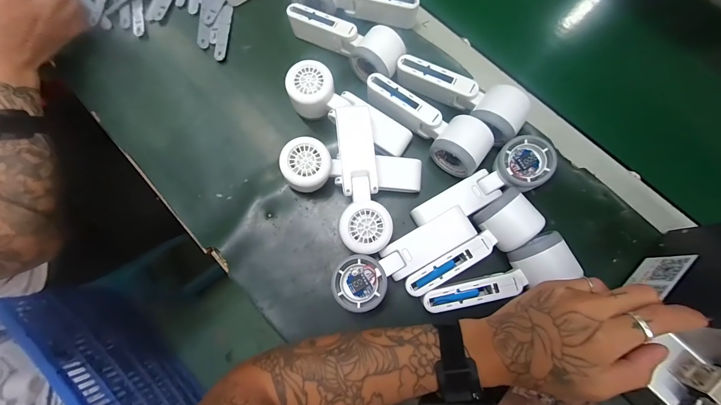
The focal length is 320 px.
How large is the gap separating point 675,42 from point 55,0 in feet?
3.108

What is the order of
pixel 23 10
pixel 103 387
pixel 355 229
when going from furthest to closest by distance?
pixel 103 387 → pixel 23 10 → pixel 355 229

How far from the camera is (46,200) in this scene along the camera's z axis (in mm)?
415

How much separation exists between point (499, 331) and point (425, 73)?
11.72 inches

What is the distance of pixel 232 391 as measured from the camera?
0.275 meters

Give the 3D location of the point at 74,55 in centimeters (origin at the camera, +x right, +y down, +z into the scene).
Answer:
(-40.0, -20.5, 44.9)

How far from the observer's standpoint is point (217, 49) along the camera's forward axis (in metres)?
0.453

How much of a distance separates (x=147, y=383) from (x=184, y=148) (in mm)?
738

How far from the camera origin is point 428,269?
0.345 meters

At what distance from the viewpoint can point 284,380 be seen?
28.9cm

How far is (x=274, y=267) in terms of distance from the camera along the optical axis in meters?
0.381

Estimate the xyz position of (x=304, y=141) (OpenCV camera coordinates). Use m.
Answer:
(-0.063, -0.068, 0.362)

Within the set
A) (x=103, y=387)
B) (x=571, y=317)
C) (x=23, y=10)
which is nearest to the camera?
(x=571, y=317)

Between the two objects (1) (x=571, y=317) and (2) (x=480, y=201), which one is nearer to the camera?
(1) (x=571, y=317)

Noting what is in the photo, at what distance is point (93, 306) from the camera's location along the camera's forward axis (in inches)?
33.20

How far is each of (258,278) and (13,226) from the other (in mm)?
303

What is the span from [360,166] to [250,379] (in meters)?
0.233

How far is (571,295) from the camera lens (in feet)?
0.878

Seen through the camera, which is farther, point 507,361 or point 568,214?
point 568,214

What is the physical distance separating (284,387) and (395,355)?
0.103m

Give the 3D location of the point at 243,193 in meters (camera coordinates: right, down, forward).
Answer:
(-0.150, -0.012, 0.412)

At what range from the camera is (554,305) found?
266mm
